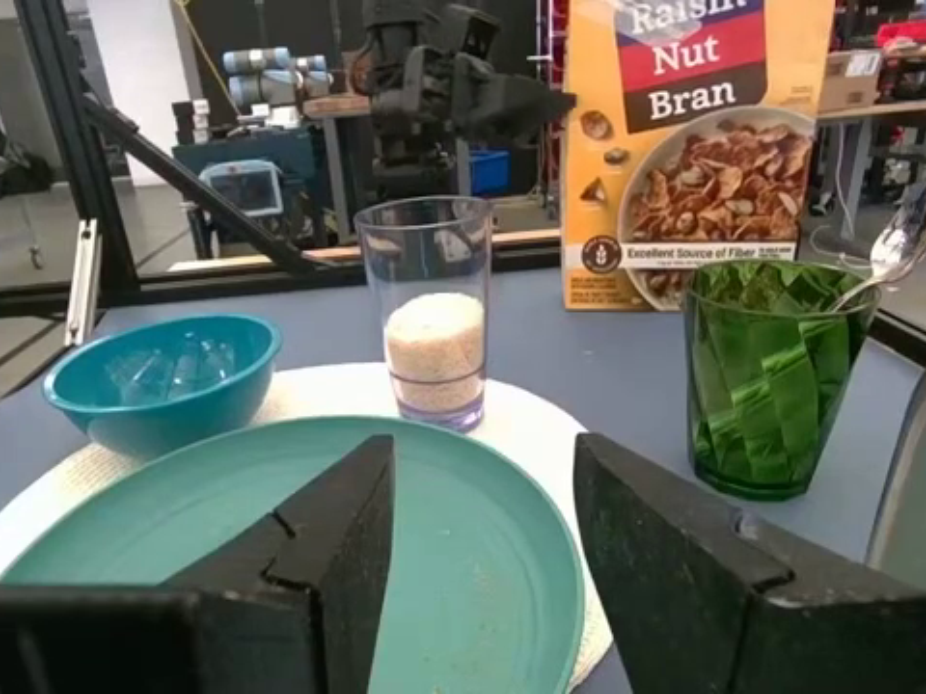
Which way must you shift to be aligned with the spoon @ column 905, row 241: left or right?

Right

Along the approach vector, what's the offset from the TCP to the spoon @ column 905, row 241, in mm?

Approximately 190 mm

